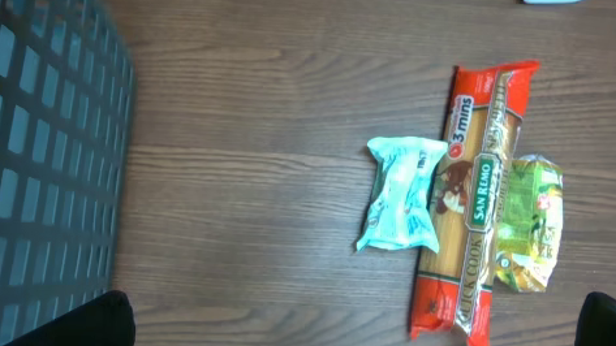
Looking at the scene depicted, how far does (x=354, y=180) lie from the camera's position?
45.9 cm

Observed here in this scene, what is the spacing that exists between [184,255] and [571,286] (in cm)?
41.1

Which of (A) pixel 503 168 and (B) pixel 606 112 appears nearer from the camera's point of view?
(A) pixel 503 168

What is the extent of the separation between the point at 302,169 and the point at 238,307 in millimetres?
155

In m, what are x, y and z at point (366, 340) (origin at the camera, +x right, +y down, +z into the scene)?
(0.060, 0.169, 0.425)

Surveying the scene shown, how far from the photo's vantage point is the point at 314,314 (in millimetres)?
432

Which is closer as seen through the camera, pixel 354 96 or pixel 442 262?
pixel 442 262

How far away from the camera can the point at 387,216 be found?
41.7 centimetres

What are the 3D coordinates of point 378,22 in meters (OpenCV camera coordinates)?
(0.085, -0.181, 0.500)

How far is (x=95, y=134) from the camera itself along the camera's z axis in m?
0.38

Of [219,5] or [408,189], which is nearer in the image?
[408,189]

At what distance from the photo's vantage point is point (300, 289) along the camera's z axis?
437mm

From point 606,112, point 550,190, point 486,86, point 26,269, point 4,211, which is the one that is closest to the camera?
point 4,211

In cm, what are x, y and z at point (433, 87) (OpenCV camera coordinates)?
(14.7, -10.0, 48.1)

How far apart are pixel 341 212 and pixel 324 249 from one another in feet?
0.14

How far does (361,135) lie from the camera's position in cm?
47.0

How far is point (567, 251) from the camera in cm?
43.7

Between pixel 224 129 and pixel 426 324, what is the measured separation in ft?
0.96

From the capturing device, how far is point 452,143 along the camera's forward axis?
439mm

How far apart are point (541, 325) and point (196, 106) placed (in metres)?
0.44

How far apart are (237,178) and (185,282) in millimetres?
117

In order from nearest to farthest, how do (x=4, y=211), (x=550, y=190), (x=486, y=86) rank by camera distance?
1. (x=4, y=211)
2. (x=550, y=190)
3. (x=486, y=86)

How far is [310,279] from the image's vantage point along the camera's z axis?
43.9 cm
